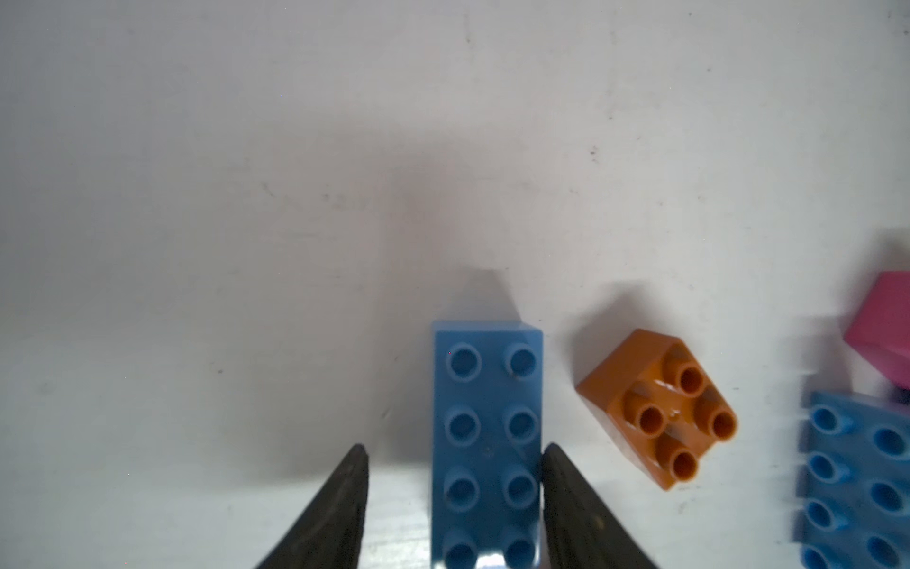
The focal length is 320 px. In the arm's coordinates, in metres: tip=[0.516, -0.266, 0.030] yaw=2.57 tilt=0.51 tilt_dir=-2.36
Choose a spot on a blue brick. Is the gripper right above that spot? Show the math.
Blue brick: at (487, 444)
Where the gripper would land: (451, 462)
Offset right in the image ≈ 0.010 m
Offset up in the image ≈ 0.007 m
Image right, in the arm's axes = (cos(yaw), sin(yaw)) = (cos(2.57), sin(2.57)) = (-0.841, 0.541)
Image up, in the arm's axes = (-sin(yaw), cos(yaw)) = (-0.541, -0.841)
Move = offset right × image right + offset up × image up = 0.010 × (-0.841, 0.541) + 0.007 × (-0.541, -0.841) = (-0.012, 0.000) m
Goal = tip + move = (0.516, -0.266) + (-0.012, 0.000) = (0.504, -0.266) m
Distance to move = √((-0.012)² + 0.000²) = 0.012 m
Lined up (within 0.02 m)? 0.012 < 0.02, so yes
